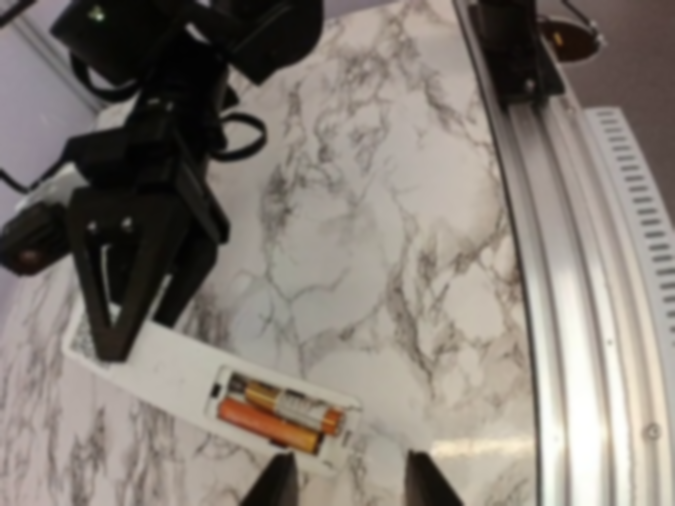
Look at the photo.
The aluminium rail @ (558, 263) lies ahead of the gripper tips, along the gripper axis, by 17.9 cm.
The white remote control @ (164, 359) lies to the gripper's left.
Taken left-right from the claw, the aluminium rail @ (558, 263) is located 14.9 cm right.
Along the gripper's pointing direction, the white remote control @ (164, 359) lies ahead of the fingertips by 6.7 cm.
